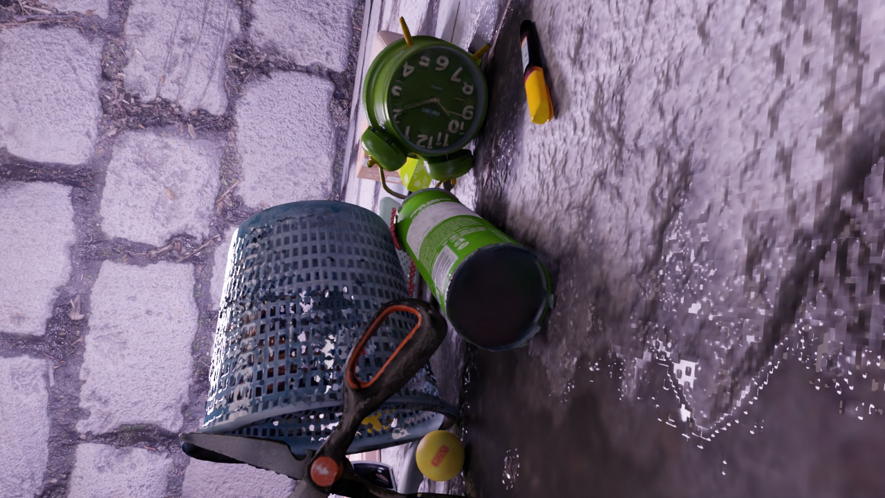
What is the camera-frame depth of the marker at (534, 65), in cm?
46.7
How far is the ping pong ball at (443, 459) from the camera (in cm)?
52.0
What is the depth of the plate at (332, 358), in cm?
78.7
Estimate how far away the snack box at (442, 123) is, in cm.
69.9
